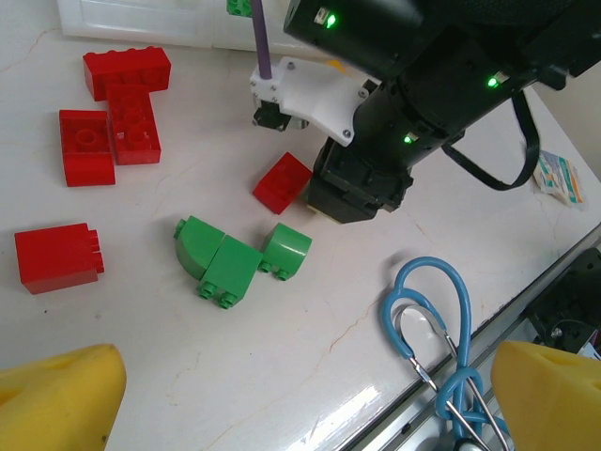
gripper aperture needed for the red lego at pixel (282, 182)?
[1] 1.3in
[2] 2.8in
1
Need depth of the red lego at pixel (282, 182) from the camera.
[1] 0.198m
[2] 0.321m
2
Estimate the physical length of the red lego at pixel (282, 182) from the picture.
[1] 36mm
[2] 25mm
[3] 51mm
3
